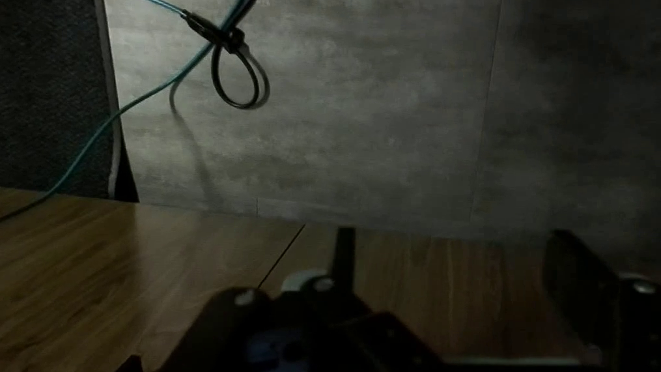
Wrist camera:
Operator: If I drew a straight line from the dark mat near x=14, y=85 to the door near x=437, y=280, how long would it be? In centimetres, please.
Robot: About 109 centimetres.
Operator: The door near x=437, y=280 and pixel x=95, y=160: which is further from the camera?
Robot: That's pixel x=95, y=160.
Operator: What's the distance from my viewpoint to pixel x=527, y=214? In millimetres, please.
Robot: Approximately 887 millimetres.
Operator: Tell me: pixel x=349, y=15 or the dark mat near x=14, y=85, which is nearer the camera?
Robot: pixel x=349, y=15
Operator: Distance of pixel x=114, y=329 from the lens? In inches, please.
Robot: Roughly 25 inches.
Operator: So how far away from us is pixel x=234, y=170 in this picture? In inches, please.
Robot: Looks like 41 inches.
